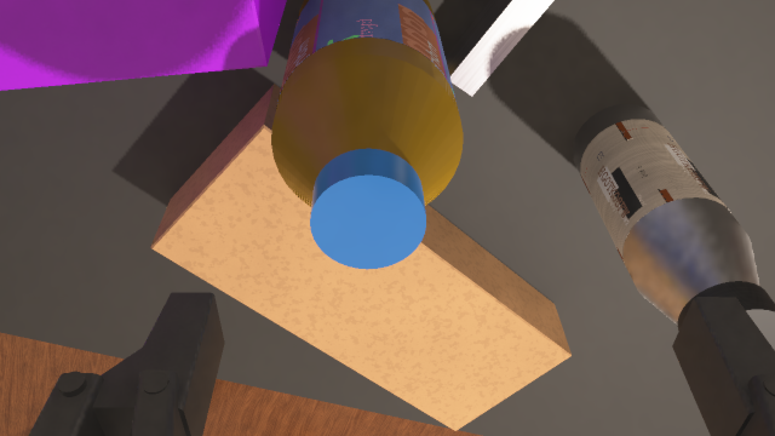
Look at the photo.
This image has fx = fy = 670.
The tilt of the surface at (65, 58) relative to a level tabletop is 0 deg.
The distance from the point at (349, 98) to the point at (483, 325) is 0.18 m.
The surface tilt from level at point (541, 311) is 90 deg.
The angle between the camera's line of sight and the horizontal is 54 deg.
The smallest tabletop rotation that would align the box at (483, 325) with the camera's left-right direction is 43 deg.
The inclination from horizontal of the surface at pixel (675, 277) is 72 deg.
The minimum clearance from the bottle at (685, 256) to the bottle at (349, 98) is 0.08 m.
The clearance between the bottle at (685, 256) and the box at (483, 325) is 0.06 m.
